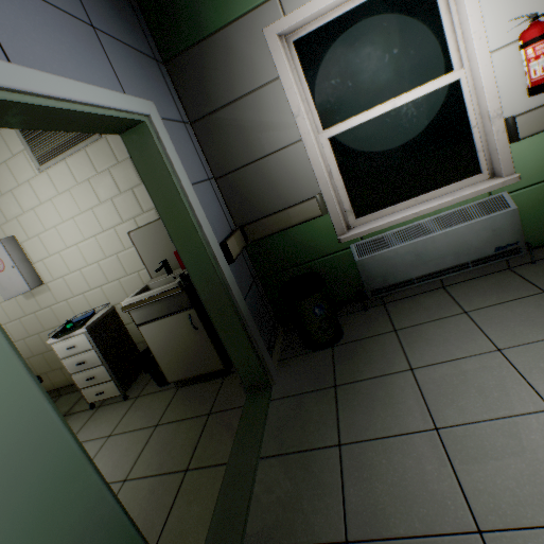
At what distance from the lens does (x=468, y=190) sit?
109 inches

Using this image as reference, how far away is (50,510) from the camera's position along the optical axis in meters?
0.72

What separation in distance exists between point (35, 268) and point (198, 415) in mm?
2493

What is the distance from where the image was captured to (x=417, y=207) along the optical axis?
290 centimetres

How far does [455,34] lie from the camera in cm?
258

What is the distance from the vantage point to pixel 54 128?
1509 mm

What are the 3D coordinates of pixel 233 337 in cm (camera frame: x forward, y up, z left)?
(248, -48, 29)

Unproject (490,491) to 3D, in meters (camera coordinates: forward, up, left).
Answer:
(1.44, -0.88, -0.87)

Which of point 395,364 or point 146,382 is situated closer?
point 395,364

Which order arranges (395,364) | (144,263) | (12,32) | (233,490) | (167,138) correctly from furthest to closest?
(144,263), (395,364), (167,138), (233,490), (12,32)

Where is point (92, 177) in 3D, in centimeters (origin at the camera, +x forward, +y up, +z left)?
(311, 90, 171)

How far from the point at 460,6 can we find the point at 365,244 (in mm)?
1739

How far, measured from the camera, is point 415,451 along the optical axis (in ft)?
5.63

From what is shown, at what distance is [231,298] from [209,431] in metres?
0.97

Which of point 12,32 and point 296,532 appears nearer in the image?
point 12,32

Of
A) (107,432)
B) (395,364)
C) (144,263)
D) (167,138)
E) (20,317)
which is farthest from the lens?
(20,317)

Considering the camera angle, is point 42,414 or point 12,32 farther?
point 12,32

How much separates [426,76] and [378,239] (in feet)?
4.19

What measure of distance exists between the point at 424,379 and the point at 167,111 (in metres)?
2.52

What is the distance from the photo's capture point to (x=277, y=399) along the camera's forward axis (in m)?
2.47

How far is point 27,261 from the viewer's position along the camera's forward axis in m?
3.46

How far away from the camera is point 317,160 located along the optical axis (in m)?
2.81

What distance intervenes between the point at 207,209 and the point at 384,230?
59.2 inches
